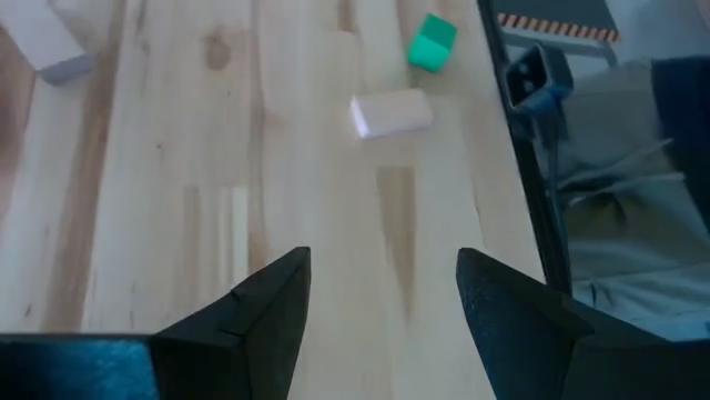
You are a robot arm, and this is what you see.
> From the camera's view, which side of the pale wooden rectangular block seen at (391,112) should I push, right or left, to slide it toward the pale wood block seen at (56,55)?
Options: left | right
right
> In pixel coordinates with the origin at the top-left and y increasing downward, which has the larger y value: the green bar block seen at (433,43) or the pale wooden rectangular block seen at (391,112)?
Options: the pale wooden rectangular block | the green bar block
the pale wooden rectangular block
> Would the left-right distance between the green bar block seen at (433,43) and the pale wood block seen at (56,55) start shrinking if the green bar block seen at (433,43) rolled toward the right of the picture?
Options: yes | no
no
